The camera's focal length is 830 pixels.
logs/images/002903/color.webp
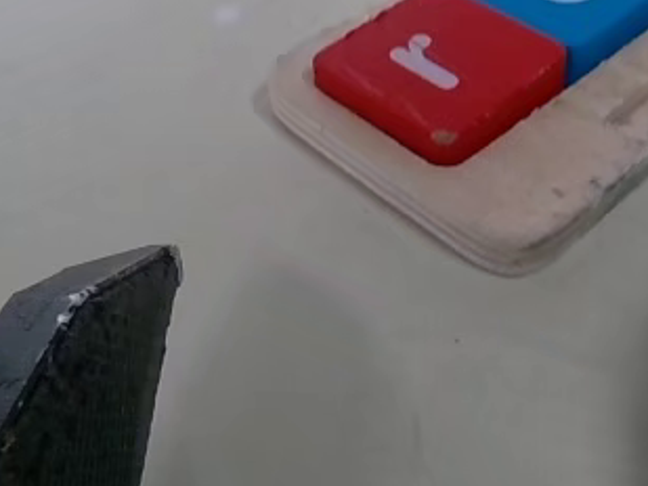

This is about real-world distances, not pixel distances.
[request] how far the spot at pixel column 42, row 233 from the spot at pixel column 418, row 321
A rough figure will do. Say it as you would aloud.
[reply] six centimetres
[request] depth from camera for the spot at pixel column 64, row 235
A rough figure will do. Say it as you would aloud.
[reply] thirteen centimetres
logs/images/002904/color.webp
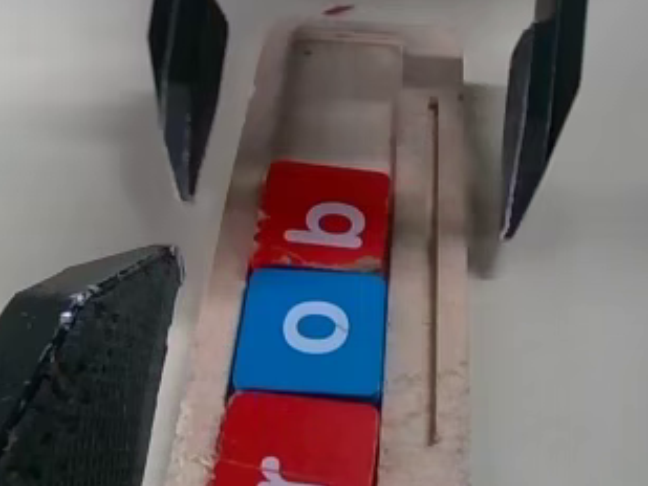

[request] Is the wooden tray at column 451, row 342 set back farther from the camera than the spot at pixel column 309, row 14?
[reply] no
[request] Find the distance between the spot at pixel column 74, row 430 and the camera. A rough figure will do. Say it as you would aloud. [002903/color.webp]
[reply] seven centimetres
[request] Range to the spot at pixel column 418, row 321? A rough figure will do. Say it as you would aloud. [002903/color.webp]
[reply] twelve centimetres
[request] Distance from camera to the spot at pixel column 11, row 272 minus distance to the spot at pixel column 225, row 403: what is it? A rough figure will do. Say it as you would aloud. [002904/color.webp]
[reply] three centimetres
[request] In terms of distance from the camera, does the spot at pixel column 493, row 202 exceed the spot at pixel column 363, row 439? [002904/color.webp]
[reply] yes
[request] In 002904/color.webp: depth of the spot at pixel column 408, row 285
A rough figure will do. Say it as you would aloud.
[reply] nineteen centimetres
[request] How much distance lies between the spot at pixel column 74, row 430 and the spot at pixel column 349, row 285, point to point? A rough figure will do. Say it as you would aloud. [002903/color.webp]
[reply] five centimetres
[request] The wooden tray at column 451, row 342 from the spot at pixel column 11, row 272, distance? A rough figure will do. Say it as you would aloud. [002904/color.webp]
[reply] ten centimetres
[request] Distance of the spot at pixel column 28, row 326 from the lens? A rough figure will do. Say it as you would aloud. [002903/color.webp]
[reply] seven centimetres
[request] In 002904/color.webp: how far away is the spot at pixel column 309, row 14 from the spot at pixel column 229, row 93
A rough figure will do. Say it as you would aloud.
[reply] four centimetres
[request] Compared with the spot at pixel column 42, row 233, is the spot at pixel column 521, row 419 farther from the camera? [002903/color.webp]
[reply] no
